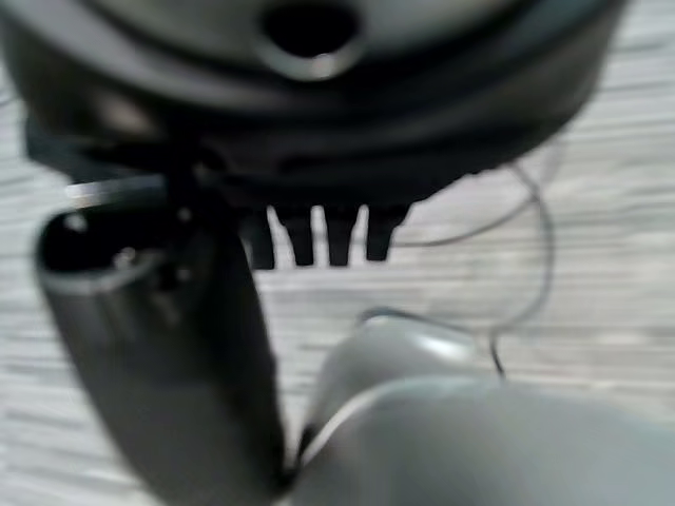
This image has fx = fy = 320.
At what distance from the camera does the surface at (227, 32) appear in cm? Format: JSON
Answer: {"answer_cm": 4.1}
Can you see whether the surface at (147, 415) or the surface at (150, 44) is farther from the camera? Format: JSON
Answer: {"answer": "surface at (147, 415)"}
Camera-to-surface at (317, 297) range in cm? Format: JSON
Answer: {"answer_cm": 61.6}
Is the surface at (234, 275) farther from the camera than the surface at (473, 52), or is it the other way around? Format: JSON
Answer: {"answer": "surface at (234, 275)"}
Find the distance between the surface at (610, 284) and the camera. Measure in cm. Format: JSON
Answer: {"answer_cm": 50.2}
